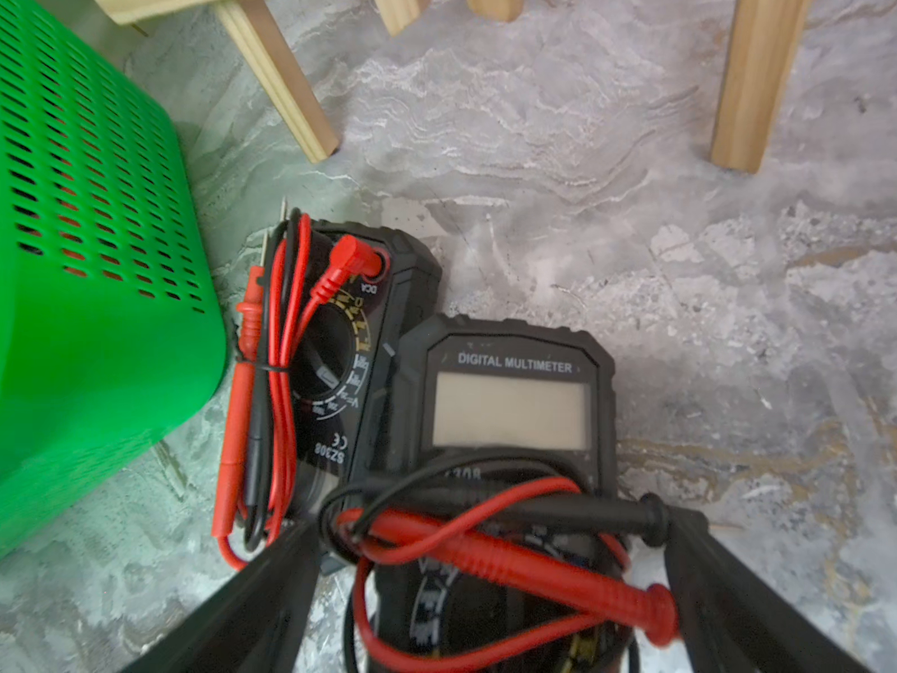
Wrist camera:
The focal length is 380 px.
Q: From the fingertips, how far forward (along the gripper axis) is the green basket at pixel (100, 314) in millimeters? Use a full sentence.
A: The axial distance from the jaws to the green basket is 66 mm.
Q: In the picture from the camera on the wrist, what's the up/down difference between the green basket and the gripper's direction line in millimeters? Use a full sentence.
A: The up/down move of the end effector in its own frame that lines it up with the green basket is 30 mm up.
Q: left or right of the gripper, the green basket? Use a full sentence.
A: To line up with the green basket, the gripper must shift left.
